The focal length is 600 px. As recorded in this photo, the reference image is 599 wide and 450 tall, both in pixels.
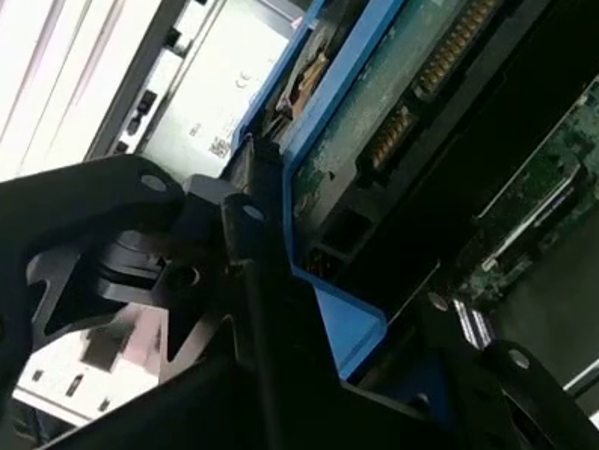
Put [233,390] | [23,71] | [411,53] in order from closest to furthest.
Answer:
[233,390]
[411,53]
[23,71]

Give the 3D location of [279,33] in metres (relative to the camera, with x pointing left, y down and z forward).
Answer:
(0.010, -0.095, 0.299)

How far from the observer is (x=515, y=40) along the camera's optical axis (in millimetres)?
112

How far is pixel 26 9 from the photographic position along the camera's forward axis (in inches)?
17.79

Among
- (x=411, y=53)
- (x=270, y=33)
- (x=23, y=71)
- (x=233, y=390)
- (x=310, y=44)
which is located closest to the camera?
(x=233, y=390)

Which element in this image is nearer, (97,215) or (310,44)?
(97,215)

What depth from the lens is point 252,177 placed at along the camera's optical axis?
0.143 m

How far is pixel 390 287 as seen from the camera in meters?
0.134

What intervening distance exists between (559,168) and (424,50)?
1.127ft

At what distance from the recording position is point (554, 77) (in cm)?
11.4

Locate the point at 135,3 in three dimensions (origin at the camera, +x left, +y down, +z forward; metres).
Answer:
(0.078, -0.104, 0.281)

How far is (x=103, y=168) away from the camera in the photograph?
105mm

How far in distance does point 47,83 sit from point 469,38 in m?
0.443

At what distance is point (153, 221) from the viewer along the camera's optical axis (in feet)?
0.345

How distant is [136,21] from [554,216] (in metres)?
0.369

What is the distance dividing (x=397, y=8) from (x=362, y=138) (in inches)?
1.31

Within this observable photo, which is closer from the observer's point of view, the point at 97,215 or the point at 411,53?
the point at 97,215

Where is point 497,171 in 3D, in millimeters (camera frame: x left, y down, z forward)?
(-40, -11, 122)

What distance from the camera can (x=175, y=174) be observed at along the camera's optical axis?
34.1 cm

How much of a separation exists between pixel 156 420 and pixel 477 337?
18.22 inches

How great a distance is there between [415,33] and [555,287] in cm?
41.2

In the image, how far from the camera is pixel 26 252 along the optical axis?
8.0 cm

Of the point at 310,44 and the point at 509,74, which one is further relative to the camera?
the point at 310,44
